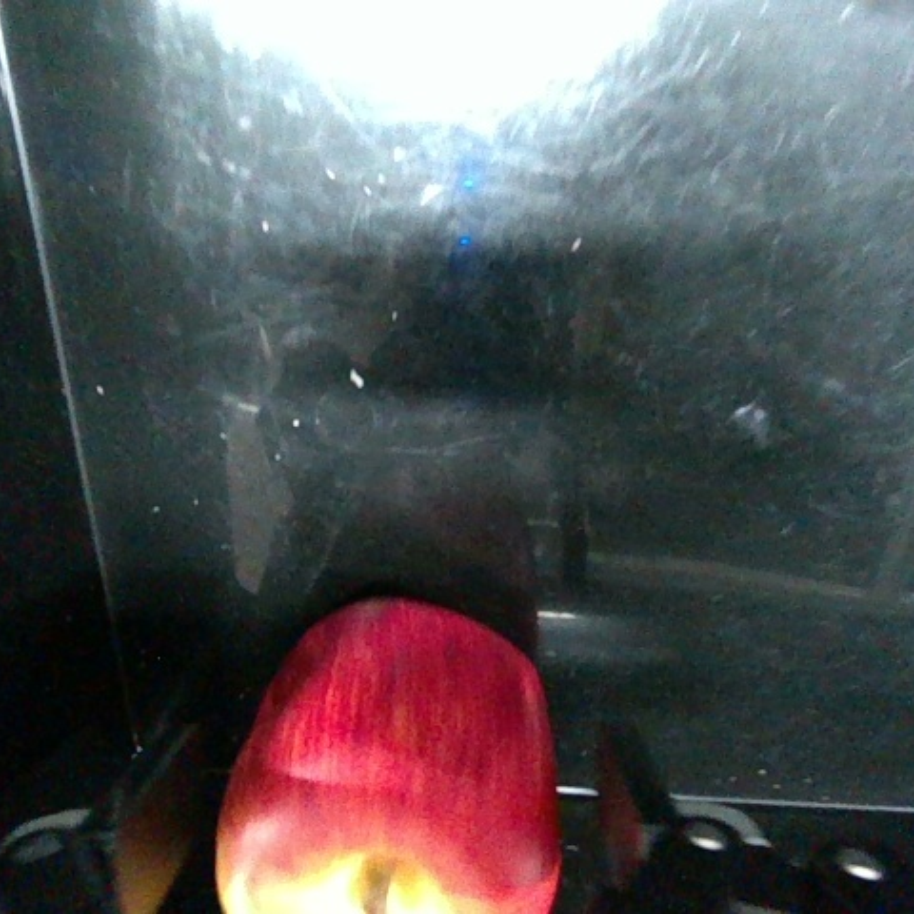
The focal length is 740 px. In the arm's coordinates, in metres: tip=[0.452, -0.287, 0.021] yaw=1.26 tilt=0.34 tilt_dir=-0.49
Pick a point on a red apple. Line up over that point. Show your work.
Red apple: at (389, 755)
Where the gripper would land: (401, 744)
Error right in the picture ≈ 0.001 m
Error up in the picture ≈ 0.018 m
Picture right, in the arm's axes = (cos(yaw), sin(yaw)) = (cos(1.26), sin(1.26)) = (0.306, 0.952)
Picture up, in the arm's axes = (-sin(yaw), cos(yaw)) = (-0.952, 0.306)
Move = error right · picture right + error up · picture up = 0.001 · (0.306, 0.952) + 0.018 · (-0.952, 0.306) = (-0.017, 0.006) m
Goal = tip + move = (0.452, -0.287) + (-0.017, 0.006) = (0.435, -0.281) m
Length of the move = √((-0.017)² + 0.006²) = 0.018 m
Lined up before moving (within 0.02 m)? 0.018 < 0.02, so yes
